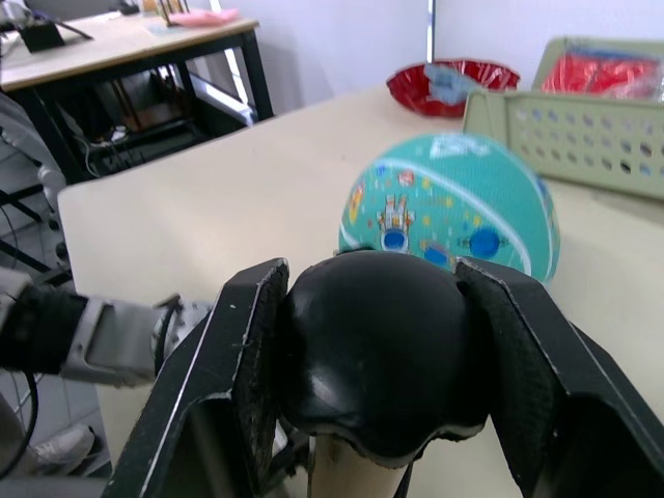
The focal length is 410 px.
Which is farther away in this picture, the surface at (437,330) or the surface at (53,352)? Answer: the surface at (53,352)
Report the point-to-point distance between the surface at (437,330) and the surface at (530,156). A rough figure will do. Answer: approx. 0.49 meters
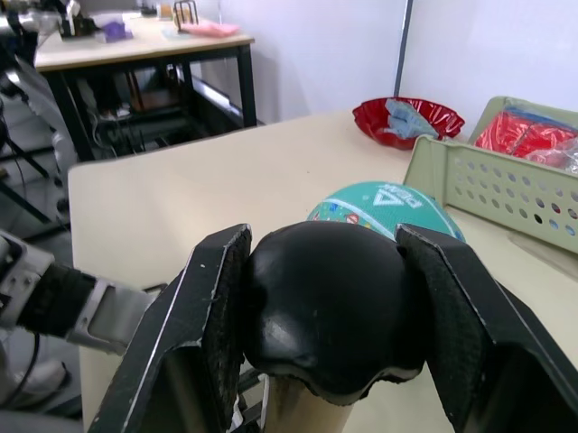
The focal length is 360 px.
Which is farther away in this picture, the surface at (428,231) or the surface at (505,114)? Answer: the surface at (505,114)
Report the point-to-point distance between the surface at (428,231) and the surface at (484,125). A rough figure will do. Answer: approx. 0.69 meters
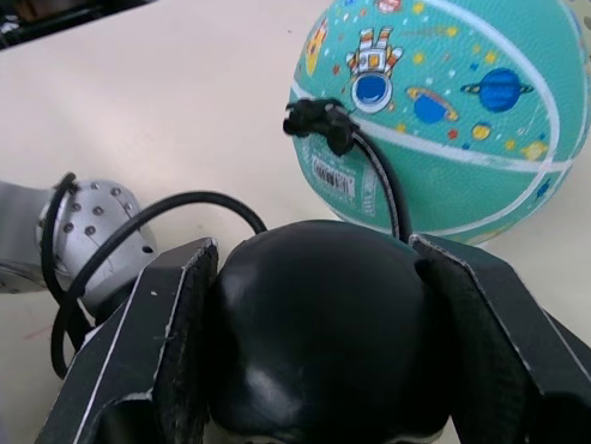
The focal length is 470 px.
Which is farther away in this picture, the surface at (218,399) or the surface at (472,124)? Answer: the surface at (472,124)
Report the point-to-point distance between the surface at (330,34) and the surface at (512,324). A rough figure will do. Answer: approx. 0.19 meters
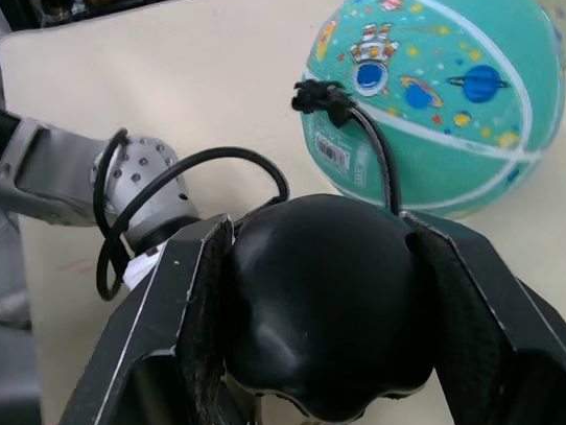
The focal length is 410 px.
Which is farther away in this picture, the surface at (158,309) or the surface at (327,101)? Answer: the surface at (327,101)
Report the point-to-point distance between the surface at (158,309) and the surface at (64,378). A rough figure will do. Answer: approx. 0.25 meters
